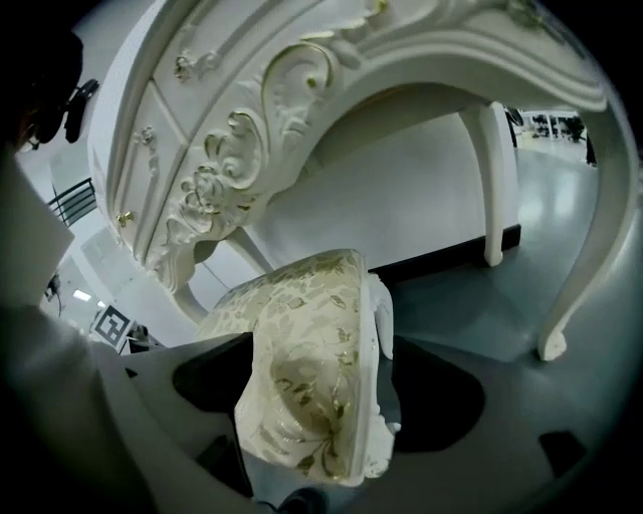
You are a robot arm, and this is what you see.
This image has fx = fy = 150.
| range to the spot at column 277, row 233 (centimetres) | 64.3 |
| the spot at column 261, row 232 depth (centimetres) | 66.0 |
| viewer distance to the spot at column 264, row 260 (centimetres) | 67.4 |
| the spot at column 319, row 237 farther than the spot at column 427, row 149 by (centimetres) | 27.9 |
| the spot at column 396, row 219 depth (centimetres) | 49.0 |
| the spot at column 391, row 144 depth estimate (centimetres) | 35.2 |
